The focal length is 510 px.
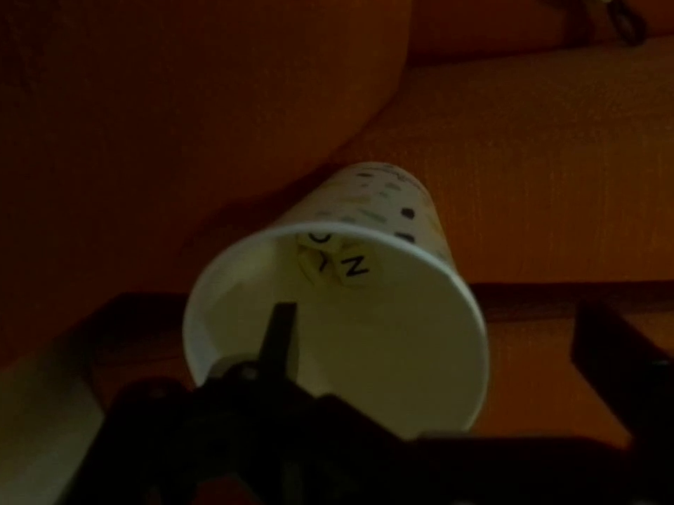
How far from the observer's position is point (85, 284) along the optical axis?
0.416 ft

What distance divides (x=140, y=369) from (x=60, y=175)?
0.237 meters

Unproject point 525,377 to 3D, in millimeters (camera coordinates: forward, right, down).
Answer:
(269, 99, 66)

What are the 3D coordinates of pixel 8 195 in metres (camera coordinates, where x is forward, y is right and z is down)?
(0.099, -0.063, -0.011)

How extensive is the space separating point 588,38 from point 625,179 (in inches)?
8.12

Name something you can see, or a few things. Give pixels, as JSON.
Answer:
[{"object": "cup", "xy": [396, 330]}]

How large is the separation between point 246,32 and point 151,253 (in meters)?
0.067

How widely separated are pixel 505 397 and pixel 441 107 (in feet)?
0.513

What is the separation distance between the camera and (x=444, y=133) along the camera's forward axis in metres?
0.233

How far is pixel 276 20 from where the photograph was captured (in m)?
0.152

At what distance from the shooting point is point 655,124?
21.2 centimetres

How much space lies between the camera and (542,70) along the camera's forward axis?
30.7 centimetres

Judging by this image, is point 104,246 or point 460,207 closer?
point 104,246

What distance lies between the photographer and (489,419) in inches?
11.19

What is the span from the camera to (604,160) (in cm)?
21.6

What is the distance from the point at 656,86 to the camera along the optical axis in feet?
0.772

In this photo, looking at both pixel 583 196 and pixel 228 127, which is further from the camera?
pixel 583 196

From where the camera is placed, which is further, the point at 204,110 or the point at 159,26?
the point at 204,110
